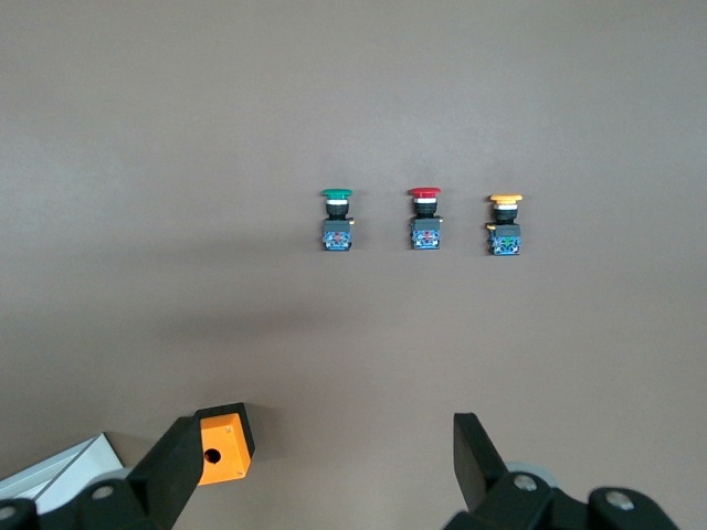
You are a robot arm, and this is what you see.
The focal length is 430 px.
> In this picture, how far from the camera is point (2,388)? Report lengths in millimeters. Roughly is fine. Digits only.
600
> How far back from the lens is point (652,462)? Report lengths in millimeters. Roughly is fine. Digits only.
627
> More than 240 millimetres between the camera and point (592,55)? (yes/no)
Yes.
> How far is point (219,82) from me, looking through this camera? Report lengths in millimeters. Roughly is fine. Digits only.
530
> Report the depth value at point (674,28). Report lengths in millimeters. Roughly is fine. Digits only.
521
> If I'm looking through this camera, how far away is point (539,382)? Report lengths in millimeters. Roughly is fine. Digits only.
605
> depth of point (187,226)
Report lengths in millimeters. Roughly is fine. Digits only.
563
